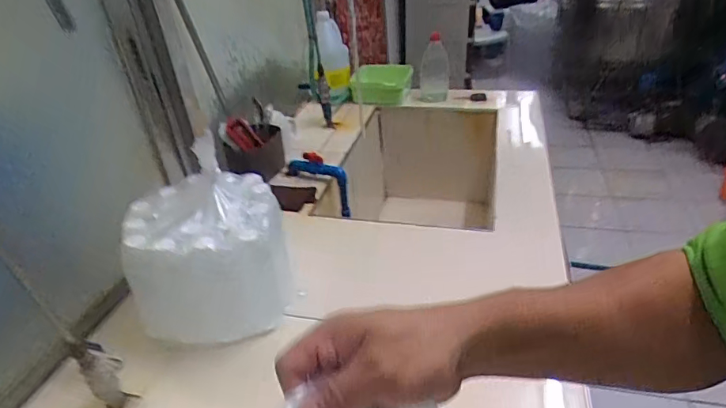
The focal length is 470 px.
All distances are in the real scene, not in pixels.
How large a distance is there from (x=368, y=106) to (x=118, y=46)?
72.9 cm

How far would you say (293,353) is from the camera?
1.017ft

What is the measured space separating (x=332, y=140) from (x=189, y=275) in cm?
76.0

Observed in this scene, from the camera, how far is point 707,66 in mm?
2271

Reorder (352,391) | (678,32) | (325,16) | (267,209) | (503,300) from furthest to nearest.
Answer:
(678,32), (325,16), (267,209), (503,300), (352,391)

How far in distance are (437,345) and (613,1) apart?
7.661 ft

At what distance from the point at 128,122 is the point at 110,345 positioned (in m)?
0.383

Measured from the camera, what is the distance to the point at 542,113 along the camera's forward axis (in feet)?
8.058

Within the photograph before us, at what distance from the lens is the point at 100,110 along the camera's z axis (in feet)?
2.641

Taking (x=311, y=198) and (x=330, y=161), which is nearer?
(x=311, y=198)

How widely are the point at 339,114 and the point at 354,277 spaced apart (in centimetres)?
52.5

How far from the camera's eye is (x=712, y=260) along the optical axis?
0.324m

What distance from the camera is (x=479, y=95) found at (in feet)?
4.607

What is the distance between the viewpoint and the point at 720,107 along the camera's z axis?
2.310m

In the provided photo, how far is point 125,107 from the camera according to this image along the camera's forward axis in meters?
0.821

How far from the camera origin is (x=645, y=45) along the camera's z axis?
2339 mm

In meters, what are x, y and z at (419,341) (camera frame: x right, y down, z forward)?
(0.036, 0.088, 0.301)

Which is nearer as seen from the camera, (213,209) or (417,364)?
(417,364)

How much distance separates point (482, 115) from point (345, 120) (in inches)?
19.36

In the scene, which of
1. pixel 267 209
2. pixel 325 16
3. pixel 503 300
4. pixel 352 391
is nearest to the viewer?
pixel 352 391

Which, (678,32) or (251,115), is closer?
(251,115)

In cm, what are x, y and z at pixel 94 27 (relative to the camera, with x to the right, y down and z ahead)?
(-42.2, -27.8, 73.9)

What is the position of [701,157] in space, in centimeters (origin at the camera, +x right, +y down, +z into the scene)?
(172.4, -23.6, 239.7)
